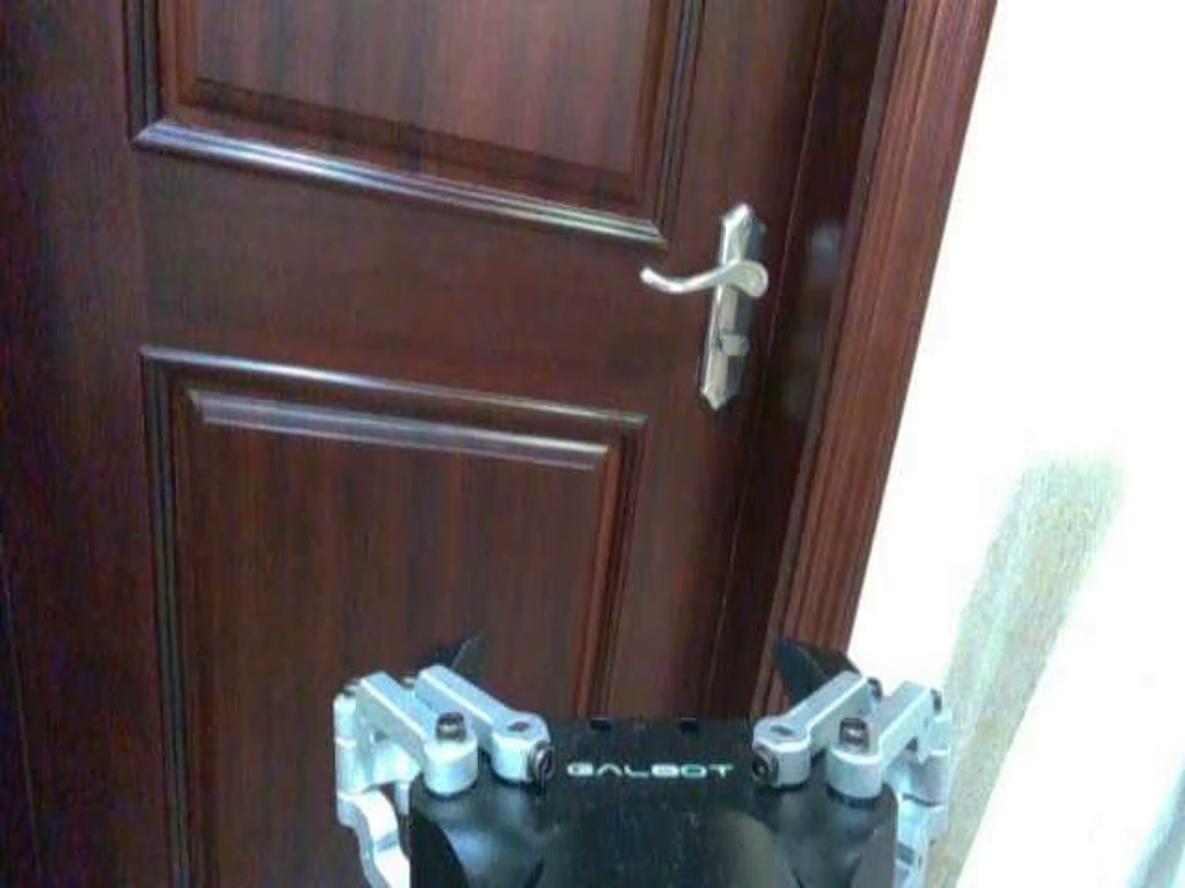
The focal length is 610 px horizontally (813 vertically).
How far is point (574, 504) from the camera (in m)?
0.638
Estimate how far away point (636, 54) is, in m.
0.547
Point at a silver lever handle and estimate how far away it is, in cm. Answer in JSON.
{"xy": [747, 276], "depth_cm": 56.7}
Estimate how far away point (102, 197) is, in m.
0.505
